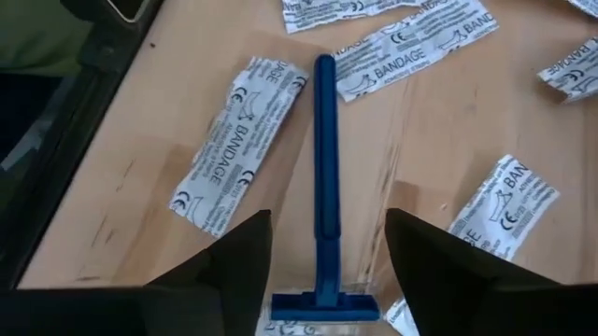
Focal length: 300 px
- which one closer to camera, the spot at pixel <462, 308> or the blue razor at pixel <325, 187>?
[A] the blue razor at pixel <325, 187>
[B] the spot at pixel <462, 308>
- B
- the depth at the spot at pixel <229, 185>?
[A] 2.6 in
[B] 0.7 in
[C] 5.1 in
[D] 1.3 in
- C
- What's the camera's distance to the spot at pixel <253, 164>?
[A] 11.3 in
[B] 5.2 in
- B
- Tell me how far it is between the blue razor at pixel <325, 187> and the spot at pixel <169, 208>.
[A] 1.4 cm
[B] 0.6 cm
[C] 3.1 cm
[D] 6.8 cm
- D
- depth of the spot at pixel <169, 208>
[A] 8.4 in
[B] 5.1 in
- B
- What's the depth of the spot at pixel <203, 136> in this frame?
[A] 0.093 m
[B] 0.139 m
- B
